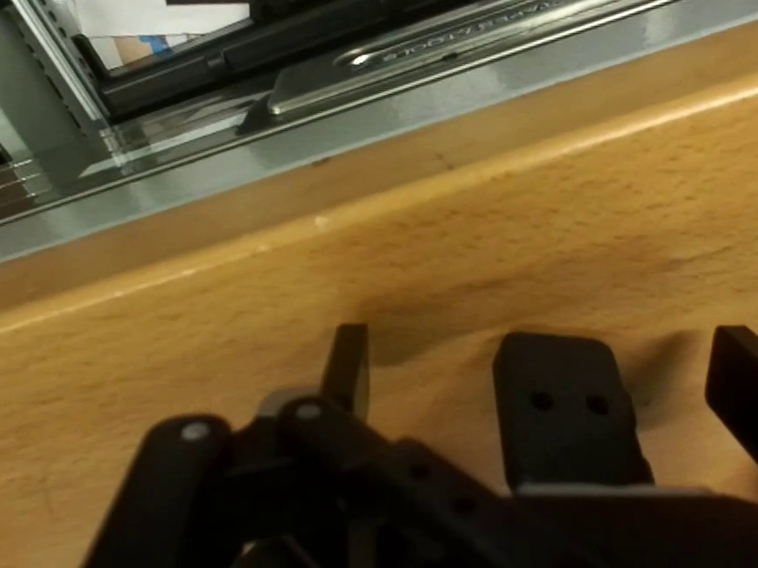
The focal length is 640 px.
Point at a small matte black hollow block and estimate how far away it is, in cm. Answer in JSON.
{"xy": [562, 399], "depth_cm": 15.3}
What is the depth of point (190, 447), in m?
0.102
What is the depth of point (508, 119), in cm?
16.1
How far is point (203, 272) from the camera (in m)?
0.152
